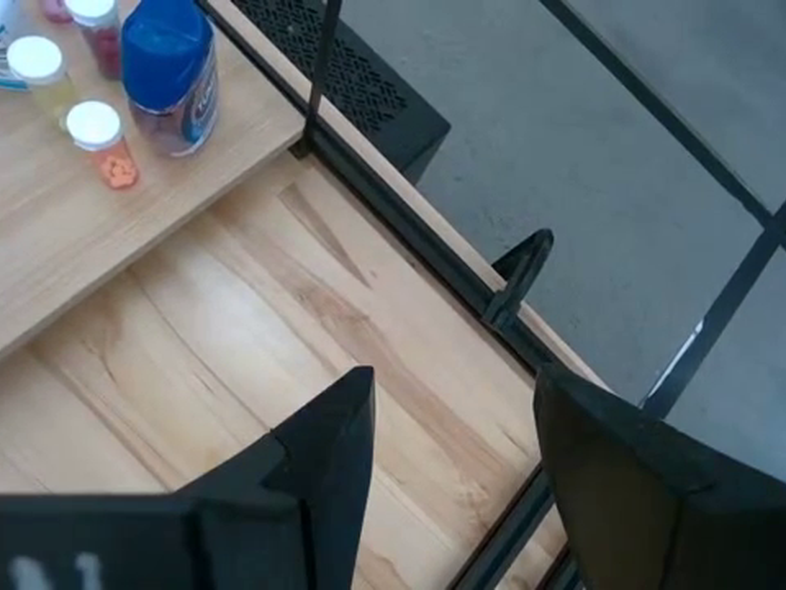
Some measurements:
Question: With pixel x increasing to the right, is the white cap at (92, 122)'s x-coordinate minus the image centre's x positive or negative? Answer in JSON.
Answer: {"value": "negative"}

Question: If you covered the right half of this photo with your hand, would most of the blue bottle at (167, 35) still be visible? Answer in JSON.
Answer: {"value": "yes"}

